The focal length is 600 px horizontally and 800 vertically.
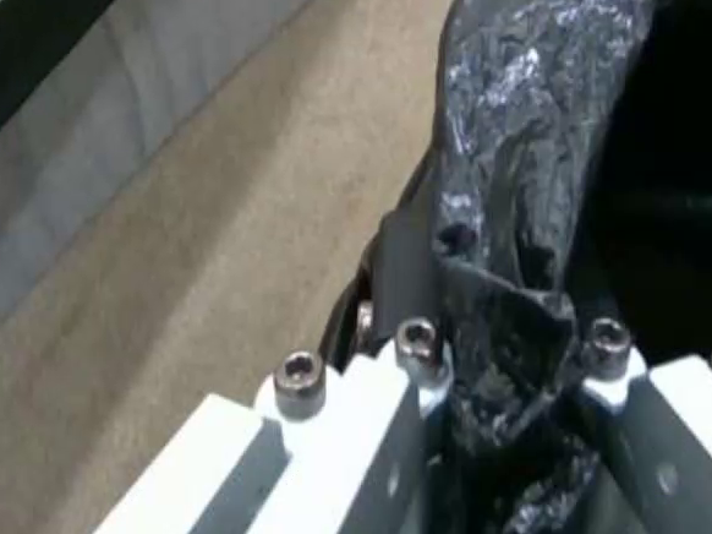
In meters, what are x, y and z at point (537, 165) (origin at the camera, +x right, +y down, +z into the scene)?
(0.033, -0.014, 0.103)

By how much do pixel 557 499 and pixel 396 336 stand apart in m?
0.032

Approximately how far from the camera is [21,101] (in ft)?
1.258

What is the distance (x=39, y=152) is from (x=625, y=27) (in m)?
0.490

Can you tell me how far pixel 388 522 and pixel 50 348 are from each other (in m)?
0.516

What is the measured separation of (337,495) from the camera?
74mm

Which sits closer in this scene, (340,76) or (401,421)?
(401,421)

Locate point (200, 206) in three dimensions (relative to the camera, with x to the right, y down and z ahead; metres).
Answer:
(-0.147, -0.045, 0.588)

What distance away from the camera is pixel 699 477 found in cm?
7.4

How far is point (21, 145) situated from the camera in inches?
18.76

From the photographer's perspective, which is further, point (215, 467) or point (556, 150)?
point (556, 150)

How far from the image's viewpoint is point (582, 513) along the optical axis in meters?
0.096

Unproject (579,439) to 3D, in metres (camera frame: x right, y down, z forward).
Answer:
(0.037, 0.021, 0.097)

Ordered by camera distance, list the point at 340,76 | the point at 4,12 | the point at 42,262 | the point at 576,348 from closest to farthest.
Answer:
the point at 576,348, the point at 4,12, the point at 42,262, the point at 340,76

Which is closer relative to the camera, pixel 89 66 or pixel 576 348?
pixel 576 348

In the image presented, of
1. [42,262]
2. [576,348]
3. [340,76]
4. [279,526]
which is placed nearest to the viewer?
[279,526]

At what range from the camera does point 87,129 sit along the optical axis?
52.4cm

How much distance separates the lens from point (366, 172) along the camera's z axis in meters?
0.596

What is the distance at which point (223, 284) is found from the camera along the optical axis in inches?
21.72

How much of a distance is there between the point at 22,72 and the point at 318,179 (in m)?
0.278

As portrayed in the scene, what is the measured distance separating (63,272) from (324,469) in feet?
1.804

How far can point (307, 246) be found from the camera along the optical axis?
56.3 cm

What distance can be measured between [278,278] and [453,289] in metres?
0.459
